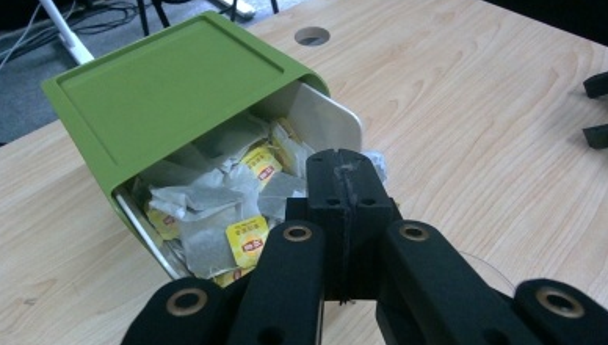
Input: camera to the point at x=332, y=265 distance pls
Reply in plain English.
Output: About 3.4 in.
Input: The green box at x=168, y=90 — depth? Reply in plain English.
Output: It's 8.7 in away.
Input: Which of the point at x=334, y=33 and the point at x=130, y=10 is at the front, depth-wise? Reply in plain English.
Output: The point at x=334, y=33, by the look of it.
